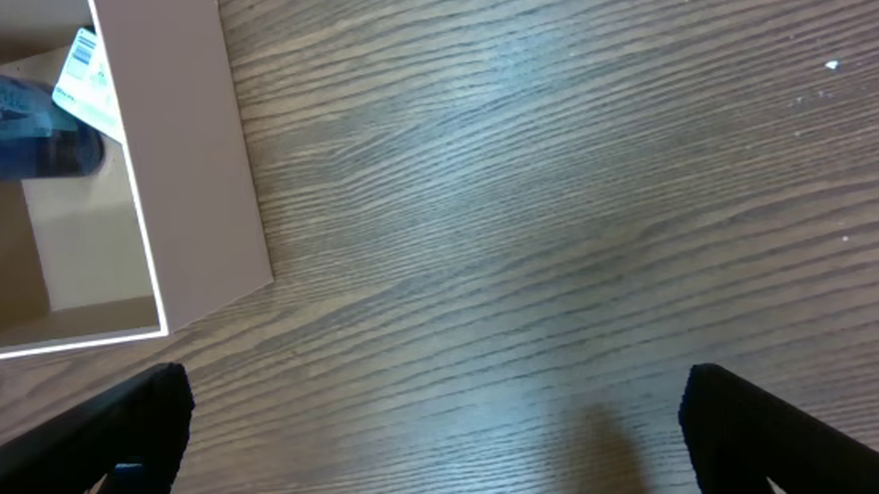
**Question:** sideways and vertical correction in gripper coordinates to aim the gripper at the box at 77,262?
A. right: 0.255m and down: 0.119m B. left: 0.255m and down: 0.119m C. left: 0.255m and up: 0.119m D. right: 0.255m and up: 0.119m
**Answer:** B

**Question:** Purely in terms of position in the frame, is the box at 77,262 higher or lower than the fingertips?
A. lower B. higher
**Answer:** B

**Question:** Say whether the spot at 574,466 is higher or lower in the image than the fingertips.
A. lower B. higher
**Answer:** A

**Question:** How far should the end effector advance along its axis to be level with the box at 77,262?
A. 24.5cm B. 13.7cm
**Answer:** A

